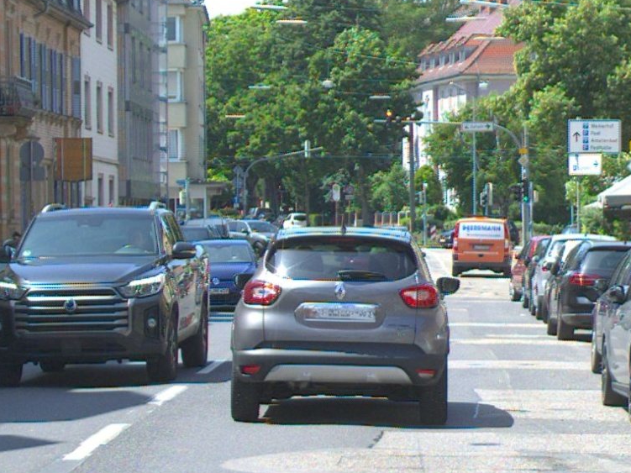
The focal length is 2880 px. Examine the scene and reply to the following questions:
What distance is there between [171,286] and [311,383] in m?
7.30

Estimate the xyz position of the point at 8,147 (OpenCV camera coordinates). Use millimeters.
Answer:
(-7491, -2166, 70610)

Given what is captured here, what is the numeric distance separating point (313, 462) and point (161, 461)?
1026 millimetres

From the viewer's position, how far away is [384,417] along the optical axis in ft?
79.0

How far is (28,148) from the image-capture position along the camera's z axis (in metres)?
73.4

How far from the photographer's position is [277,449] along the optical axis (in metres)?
20.5

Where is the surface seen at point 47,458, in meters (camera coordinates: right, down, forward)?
(-1.83, 1.50, 19.63)

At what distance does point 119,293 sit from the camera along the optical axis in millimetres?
29323

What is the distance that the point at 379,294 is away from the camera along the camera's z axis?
22211 millimetres

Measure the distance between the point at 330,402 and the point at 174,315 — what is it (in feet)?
21.5

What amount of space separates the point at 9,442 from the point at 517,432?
4.06 meters

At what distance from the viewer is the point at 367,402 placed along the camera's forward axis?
75.1 ft

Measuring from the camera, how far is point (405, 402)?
22877mm

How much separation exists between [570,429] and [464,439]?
6.50ft

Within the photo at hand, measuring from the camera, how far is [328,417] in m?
24.0

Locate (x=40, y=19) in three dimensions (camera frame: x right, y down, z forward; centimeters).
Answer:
(-720, -564, 7565)

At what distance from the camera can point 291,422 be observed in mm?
23328
